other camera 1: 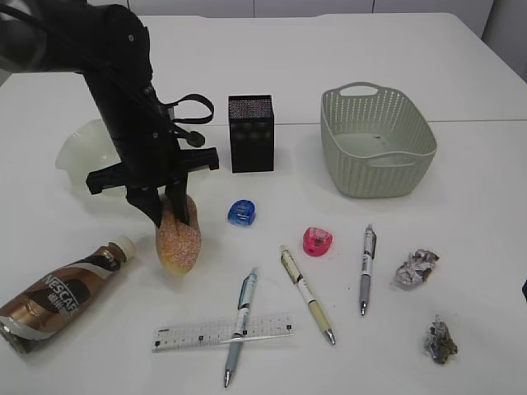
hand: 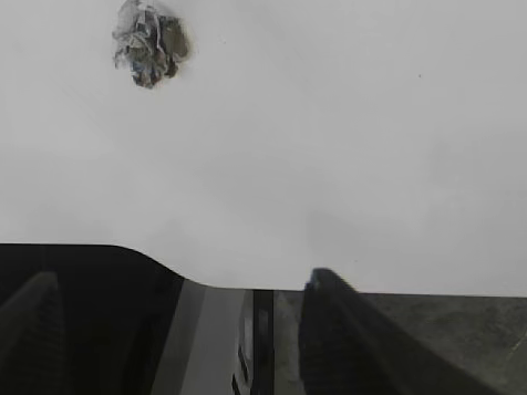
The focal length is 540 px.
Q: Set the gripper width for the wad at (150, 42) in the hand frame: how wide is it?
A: Around 3.7 cm, I'd say.
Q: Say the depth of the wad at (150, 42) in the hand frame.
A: Roughly 24.5 cm.
